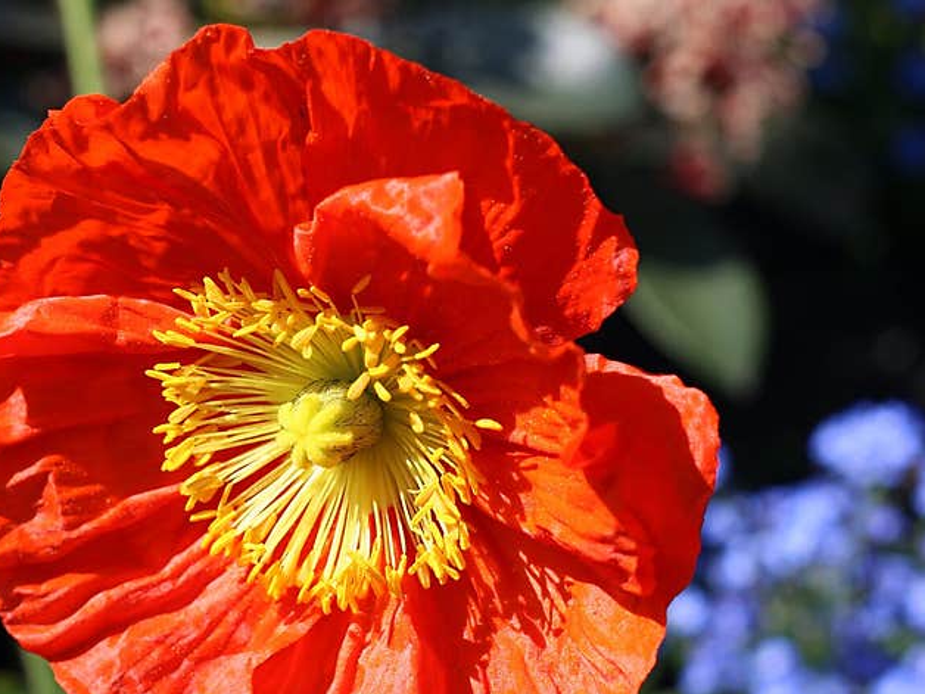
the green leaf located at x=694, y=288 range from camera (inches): 17
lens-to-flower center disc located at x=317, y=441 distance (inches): 9
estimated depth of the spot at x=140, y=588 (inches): 9
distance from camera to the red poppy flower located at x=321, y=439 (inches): 9
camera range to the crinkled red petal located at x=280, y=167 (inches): 8
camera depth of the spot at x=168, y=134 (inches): 8
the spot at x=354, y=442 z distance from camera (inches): 9
